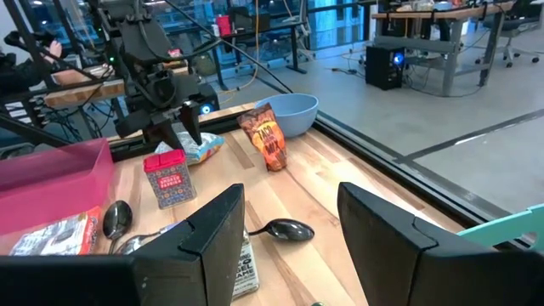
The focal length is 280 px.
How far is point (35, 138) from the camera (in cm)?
56.8
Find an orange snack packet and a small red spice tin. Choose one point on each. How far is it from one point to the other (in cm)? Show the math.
Orange snack packet: at (257, 122), depth ≈ 51.0 cm
Small red spice tin: at (165, 166), depth ≈ 44.0 cm
Gap in the image plane ≈ 16.3 cm
Depth gap = 51.0 − 44.0 = 7.0 cm
Distance = √(gap in the image plane² + depth gap²) = √(16.3² + 7.0²) = 17.7 cm
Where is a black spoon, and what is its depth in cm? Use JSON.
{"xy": [117, 217], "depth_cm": 42.6}
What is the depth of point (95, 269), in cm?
3.5
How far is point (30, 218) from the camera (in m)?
0.449
